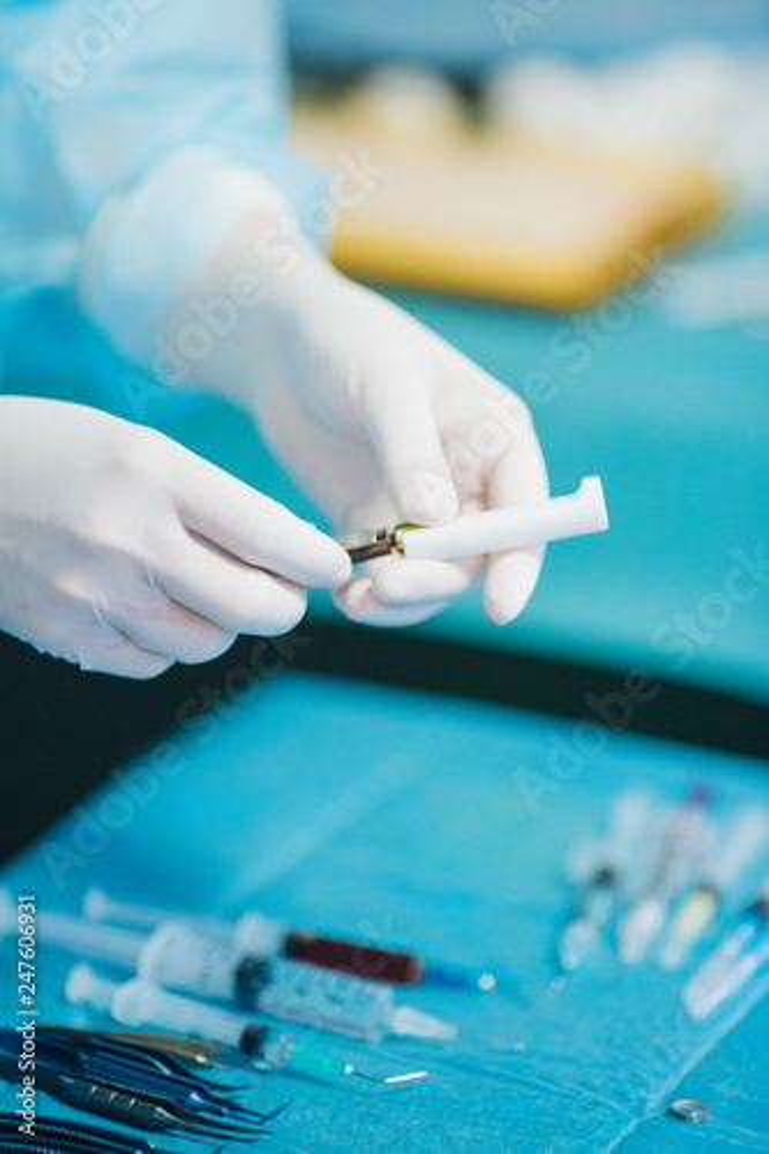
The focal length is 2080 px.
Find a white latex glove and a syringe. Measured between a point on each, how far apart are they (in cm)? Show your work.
White latex glove: at (319, 375), depth ≈ 69.8 cm
Syringe: at (243, 979), depth ≈ 64.0 cm
Offset across the image ≈ 19.3 cm
Depth offset = 69.8 - 64.0 = 5.8 cm
Total distance = sqrt(offset across the image^2 + depth offset^2) = sqrt(19.3^2 + 5.8^2) = 20.2 cm
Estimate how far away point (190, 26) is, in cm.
80.7
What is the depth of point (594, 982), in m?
0.65
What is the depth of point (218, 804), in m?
0.76
